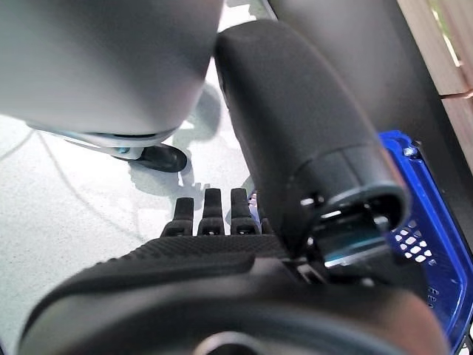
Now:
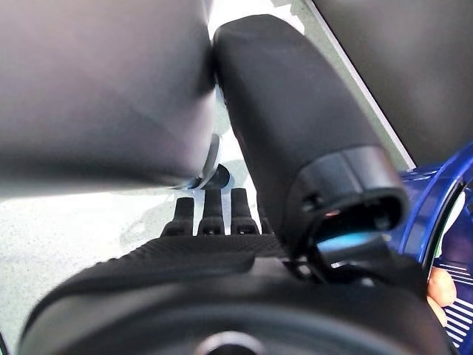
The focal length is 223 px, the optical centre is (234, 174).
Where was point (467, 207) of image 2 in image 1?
hidden
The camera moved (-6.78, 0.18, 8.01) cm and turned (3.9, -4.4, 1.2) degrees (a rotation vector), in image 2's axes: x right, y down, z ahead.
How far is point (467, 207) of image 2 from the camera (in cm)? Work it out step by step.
Same point in image 1: hidden, so can't triangulate
Depth ≈ 35.0 cm
